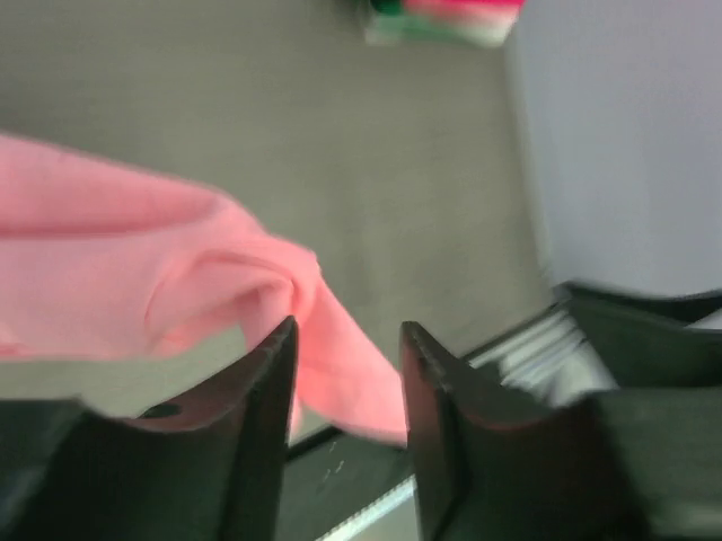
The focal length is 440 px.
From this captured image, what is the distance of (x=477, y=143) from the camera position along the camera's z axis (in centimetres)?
69.9

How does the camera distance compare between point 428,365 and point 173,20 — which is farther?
point 173,20

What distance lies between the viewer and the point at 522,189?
75.8 cm

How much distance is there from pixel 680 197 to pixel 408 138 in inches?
14.97

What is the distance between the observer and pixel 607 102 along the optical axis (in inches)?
25.25

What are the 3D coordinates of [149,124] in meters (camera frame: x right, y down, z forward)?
(-0.212, -0.148, 0.438)

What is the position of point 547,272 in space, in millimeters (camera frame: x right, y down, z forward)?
(333, -1, 791)

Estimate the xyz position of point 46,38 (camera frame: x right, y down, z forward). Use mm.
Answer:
(-284, -211, 395)

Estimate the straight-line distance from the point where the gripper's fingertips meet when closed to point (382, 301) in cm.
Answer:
44.0

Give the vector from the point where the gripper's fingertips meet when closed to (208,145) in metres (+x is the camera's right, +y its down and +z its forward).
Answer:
(-0.160, -0.154, 0.320)

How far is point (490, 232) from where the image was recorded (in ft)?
2.327

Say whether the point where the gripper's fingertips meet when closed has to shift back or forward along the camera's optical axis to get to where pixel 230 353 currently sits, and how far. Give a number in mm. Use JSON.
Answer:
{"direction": "forward", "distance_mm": 326}

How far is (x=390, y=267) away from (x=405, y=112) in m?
0.221

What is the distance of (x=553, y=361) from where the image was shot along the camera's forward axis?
2.606ft

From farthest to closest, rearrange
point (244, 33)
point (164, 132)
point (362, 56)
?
point (362, 56)
point (244, 33)
point (164, 132)

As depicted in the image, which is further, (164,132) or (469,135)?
(469,135)

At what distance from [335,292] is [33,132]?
0.339 m

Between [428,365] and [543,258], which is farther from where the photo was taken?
[543,258]

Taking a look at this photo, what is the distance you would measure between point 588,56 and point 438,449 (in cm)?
73.4

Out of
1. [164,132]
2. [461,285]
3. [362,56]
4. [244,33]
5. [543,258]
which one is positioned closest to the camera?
[164,132]

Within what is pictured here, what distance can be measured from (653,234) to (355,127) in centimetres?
45.6

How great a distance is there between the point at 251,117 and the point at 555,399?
27.28 inches

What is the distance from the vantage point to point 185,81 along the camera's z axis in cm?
45.9

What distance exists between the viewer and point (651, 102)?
0.596 metres

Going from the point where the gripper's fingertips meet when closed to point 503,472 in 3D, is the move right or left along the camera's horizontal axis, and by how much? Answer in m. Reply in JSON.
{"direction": "right", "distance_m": 0.021}

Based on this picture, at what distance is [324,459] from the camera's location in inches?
21.00

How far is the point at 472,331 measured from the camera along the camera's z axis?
0.679 meters
